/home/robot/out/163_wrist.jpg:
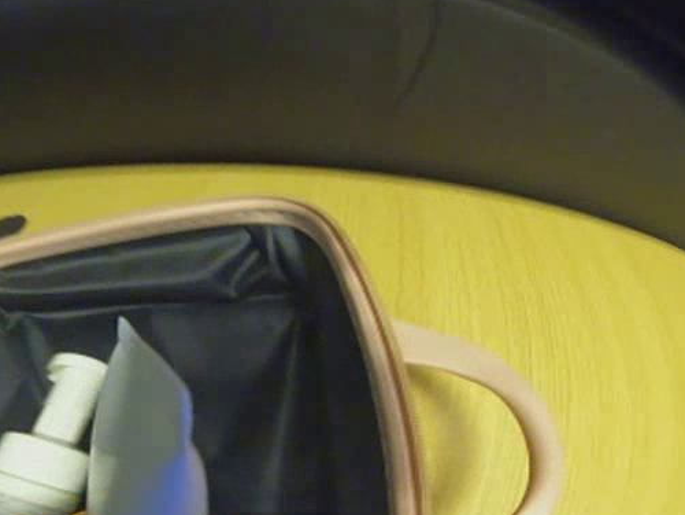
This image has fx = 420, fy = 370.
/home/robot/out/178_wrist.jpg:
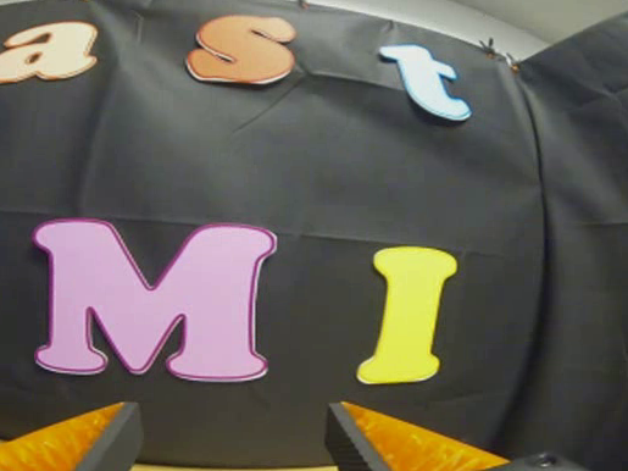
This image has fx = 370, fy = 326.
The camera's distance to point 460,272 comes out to 0.677 m.
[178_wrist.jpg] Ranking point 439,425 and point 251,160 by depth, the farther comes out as point 439,425.
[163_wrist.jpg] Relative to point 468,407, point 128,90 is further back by 0.078 m.
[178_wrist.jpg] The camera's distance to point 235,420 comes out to 0.543 m.
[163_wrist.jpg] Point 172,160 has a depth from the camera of 0.433 m.
